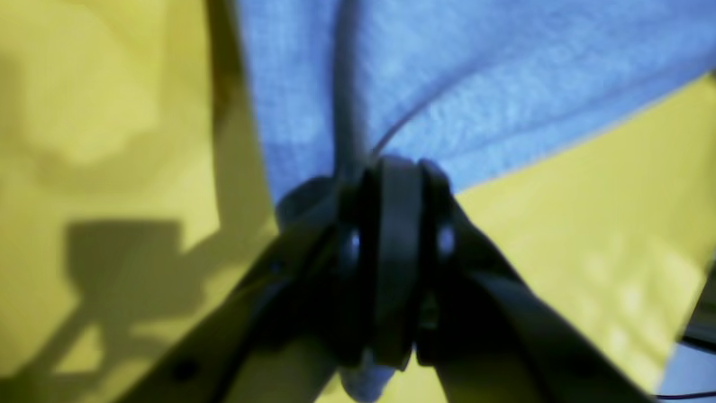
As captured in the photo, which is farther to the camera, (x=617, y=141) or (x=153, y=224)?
(x=617, y=141)

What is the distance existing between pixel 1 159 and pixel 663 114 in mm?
363

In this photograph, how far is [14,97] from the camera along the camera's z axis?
0.611 feet

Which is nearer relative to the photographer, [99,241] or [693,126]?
[99,241]

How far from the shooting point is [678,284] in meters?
0.335

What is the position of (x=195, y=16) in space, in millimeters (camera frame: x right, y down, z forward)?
(-65, -74, 202)

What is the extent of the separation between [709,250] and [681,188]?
5.6 centimetres

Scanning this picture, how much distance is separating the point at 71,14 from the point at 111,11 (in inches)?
0.54

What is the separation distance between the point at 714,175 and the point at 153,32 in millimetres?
370

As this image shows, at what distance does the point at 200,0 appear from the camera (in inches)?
7.94

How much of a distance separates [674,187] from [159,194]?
0.324 m

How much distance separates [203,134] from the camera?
20.5 centimetres

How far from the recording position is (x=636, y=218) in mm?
316

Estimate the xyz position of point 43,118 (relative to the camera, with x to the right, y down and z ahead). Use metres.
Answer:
(-0.117, -0.031, 0.189)

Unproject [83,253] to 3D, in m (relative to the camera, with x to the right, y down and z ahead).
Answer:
(-0.107, 0.021, 0.195)

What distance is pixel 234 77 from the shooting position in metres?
0.208

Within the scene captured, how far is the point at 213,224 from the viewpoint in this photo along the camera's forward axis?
0.687 feet

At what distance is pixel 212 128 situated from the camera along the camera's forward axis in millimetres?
206

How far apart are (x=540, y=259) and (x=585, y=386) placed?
246mm

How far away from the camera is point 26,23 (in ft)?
0.609
